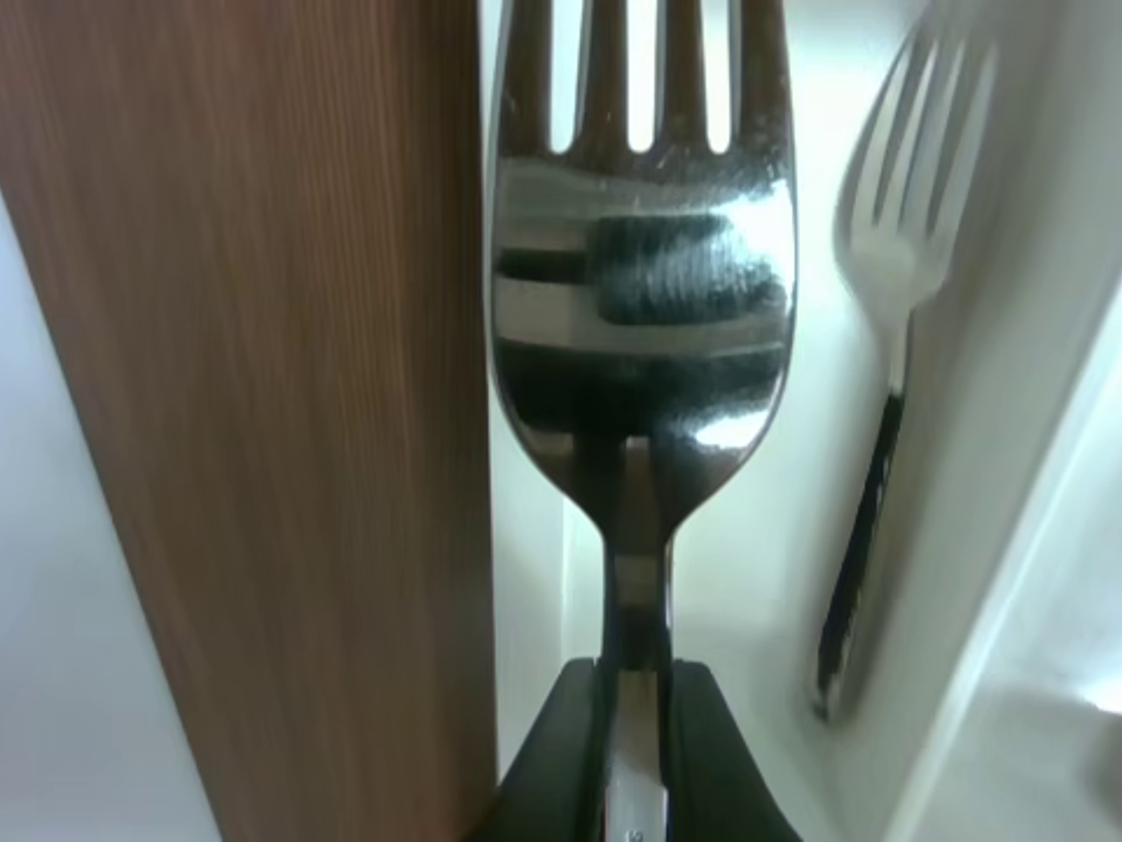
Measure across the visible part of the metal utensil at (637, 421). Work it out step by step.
Physical span ≈ 2.7 cm
Edges: (513, 421), (767, 421)
Span in pixels = 767 - 513 = 254 px
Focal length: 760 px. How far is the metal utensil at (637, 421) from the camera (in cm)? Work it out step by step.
Depth = focal length · physical span / span in pixels = 760 · 2.7 / 254 = 8.1 cm
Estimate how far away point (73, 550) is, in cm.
30.7
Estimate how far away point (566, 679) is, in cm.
8.5
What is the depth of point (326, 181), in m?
0.214
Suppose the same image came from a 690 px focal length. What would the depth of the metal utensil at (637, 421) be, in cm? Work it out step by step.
Depth = focal length · physical span / span in pixels = 690 · 2.7 / 254 = 7.3 cm
